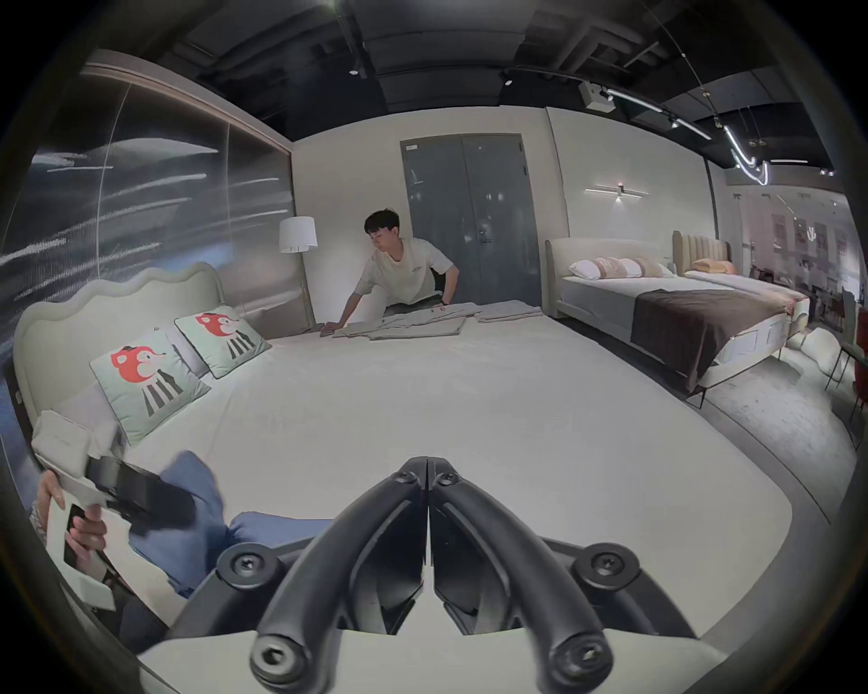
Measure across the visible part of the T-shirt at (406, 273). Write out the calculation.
Actual span ≈ 47.5 cm
Edge pixels: (369, 258), (434, 285)
Span in pixels = √((434 − 369)² + (285 − 258)²) = 70 px
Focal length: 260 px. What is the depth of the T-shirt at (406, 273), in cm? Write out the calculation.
Distance = focal length × actual span / span in pixels = 260 × 47.5 / 70 = 176.4 cm
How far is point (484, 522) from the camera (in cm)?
6.3
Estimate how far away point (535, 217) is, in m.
2.651
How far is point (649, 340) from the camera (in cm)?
129.3
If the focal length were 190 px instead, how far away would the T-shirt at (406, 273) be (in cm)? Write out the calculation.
Distance = focal length × actual span / span in pixels = 190 × 47.5 / 70 = 128.9 cm
